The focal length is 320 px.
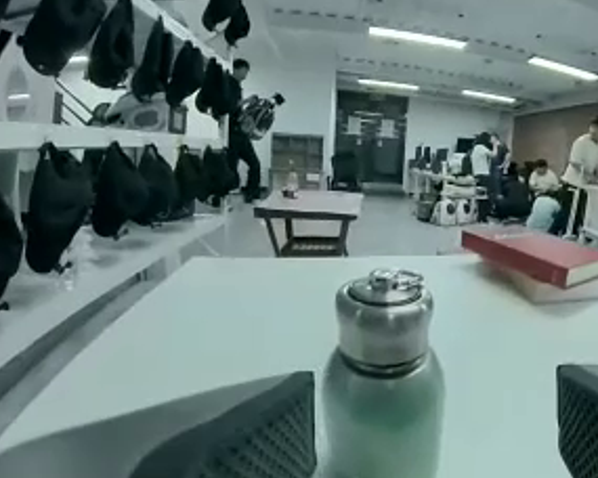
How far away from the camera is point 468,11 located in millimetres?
2753

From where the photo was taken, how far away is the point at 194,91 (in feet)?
4.20

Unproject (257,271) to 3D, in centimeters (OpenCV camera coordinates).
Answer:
(-7.7, 5.9, 61.5)

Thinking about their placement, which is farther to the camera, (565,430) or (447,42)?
(447,42)

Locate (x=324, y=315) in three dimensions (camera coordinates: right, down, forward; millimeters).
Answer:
(31, 103, 436)

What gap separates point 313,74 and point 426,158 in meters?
2.28

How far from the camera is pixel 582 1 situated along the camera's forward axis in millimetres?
1600

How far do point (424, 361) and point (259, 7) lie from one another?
4492 mm

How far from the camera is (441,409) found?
157 mm

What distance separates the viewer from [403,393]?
14.8 cm

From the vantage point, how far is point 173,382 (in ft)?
1.04

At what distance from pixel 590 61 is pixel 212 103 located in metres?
4.87

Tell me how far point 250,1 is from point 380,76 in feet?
7.59

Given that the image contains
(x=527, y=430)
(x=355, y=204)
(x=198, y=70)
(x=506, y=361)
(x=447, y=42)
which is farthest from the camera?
(x=447, y=42)

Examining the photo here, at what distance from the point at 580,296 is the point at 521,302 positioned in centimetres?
10.2

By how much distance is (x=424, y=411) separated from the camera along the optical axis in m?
0.15

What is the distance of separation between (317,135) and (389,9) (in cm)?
222.5

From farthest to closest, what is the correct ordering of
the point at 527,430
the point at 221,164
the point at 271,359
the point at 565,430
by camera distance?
the point at 221,164
the point at 271,359
the point at 527,430
the point at 565,430

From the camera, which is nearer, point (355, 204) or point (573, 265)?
point (573, 265)

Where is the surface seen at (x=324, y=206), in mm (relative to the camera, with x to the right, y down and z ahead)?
(148, -199, 1991)

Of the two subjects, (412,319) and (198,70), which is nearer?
(412,319)

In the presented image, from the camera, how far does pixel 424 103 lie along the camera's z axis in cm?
460.3

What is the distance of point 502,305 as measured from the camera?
15.19 inches
